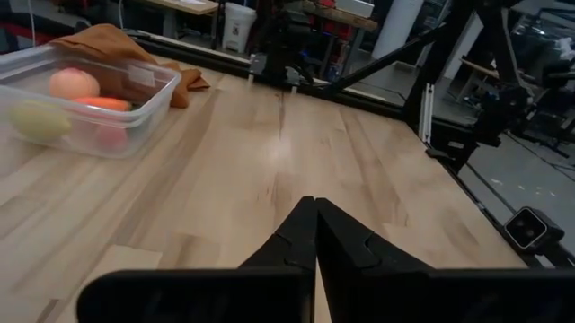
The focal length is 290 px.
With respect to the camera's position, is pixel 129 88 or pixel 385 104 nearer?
pixel 129 88

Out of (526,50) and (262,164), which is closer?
(262,164)

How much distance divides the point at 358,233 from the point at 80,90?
1.359ft

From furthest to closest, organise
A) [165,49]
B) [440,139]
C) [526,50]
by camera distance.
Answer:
[526,50]
[440,139]
[165,49]

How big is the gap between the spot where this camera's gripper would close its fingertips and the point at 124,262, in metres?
0.188

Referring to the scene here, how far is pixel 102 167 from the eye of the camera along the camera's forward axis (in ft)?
1.007

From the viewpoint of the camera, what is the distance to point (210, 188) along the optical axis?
0.326 metres

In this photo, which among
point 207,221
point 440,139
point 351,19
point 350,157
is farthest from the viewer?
point 351,19

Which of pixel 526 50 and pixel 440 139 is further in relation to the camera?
pixel 526 50

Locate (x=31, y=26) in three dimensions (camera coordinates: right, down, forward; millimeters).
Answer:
(-2005, -1076, 2242)

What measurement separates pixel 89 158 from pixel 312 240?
329 mm

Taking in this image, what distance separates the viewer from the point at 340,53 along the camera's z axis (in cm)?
326.6

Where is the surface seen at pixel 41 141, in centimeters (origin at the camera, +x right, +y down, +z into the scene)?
(-26.2, -2.5, 30.4)

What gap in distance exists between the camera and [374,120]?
691mm

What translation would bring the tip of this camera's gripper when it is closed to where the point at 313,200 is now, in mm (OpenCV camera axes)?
(-2, -6, -7)

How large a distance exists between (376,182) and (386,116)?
362mm

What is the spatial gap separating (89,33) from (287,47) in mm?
390

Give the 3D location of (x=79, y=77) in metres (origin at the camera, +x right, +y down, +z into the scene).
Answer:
(-0.263, -0.109, 0.360)

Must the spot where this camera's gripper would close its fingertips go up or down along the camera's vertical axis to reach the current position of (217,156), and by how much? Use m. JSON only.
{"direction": "up", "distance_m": 0.030}

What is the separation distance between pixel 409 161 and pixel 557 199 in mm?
3377

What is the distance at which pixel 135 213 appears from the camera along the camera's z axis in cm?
26.8

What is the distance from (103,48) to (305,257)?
0.439 meters

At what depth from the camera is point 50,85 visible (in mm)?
351

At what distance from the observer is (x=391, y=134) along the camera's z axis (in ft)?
2.118

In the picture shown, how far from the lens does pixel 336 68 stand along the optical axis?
132.12 inches

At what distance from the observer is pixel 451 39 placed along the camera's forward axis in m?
0.659

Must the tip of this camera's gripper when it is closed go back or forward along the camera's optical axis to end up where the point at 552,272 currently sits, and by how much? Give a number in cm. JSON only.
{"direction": "back", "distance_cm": 7.4}
